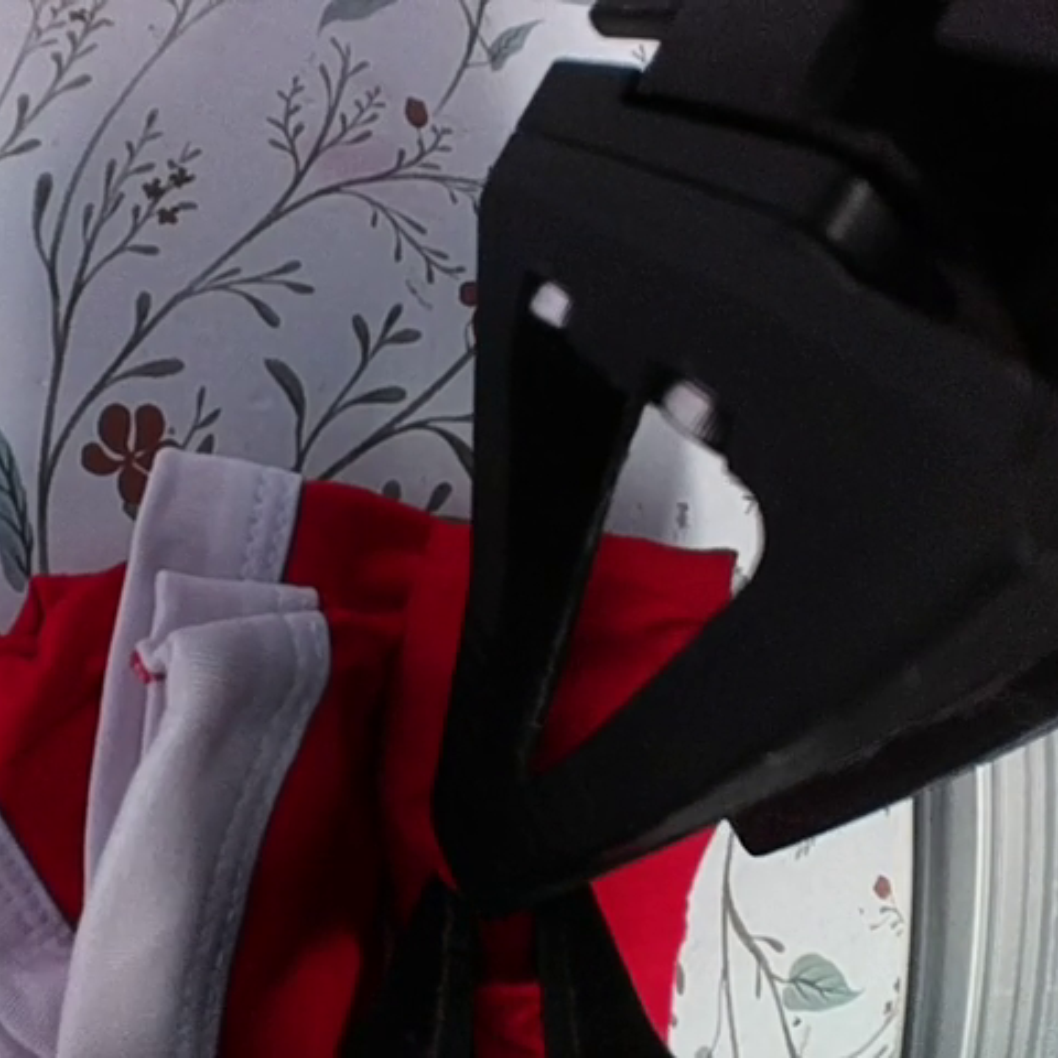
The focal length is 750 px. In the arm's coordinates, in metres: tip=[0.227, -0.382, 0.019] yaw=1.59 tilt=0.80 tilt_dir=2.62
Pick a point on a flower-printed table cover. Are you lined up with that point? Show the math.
Flower-printed table cover: at (115, 232)
Where the gripper would land, going straight down: (506, 898)
Error right in the picture: about -0.060 m
Error up in the picture: about 0.100 m
Picture right, in the arm's axes = (cos(yaw), sin(yaw)) = (cos(1.59), sin(1.59)) = (-0.019, 1.000)
Picture up, in the arm's axes = (-sin(yaw), cos(yaw)) = (-1.000, -0.019)
Move = error right * picture right + error up * picture up = -0.060 * (-0.019, 1.000) + 0.100 * (-1.000, -0.019) = (-0.099, -0.062) m
Target = tip + move = (0.227, -0.382) + (-0.099, -0.062) = (0.128, -0.444) m
Length of the move = sqrt((-0.099)^2 + (-0.062)^2) = 0.117 m
Lined up (within 0.02 m)? 0.117 >= 0.02, so no
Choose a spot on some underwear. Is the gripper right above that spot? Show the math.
Underwear: at (135, 832)
Where the gripper would land, going straight down: (506, 898)
Error right in the picture: about -0.048 m
Error up in the picture: about 0.013 m
Picture right, in the arm's axes = (cos(yaw), sin(yaw)) = (cos(1.59), sin(1.59)) = (-0.019, 1.000)
Picture up, in the arm's axes = (-sin(yaw), cos(yaw)) = (-1.000, -0.019)
Move = error right * picture right + error up * picture up = -0.048 * (-0.019, 1.000) + 0.013 * (-1.000, -0.019) = (-0.012, -0.048) m
Target = tip + move = (0.227, -0.382) + (-0.012, -0.048) = (0.215, -0.430) m
Length of the move = sqrt((-0.012)^2 + (-0.048)^2) = 0.049 m
Lined up (within 0.02 m)? 0.049 >= 0.02, so no
